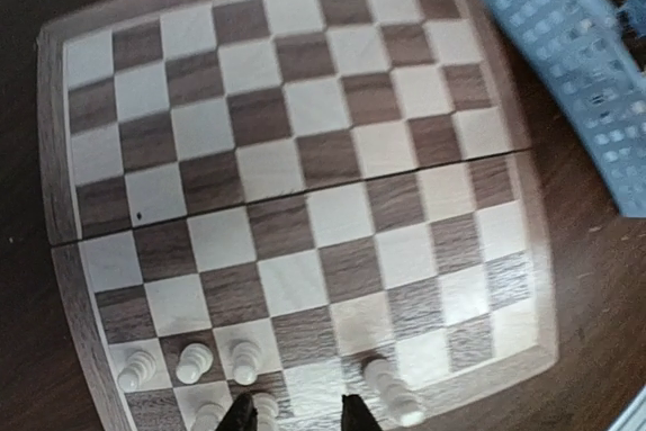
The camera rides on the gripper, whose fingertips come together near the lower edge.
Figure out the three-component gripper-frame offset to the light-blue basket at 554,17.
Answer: Should be 15.7 cm to the right, 12.6 cm up and 14.9 cm forward.
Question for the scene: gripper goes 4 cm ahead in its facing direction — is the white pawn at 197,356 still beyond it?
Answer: Yes.
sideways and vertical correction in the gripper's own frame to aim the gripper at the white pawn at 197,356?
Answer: To center the white pawn at 197,356 on the tool axis, the gripper moves 5.1 cm to the left and 5.0 cm down.
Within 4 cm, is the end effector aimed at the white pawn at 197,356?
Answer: No.
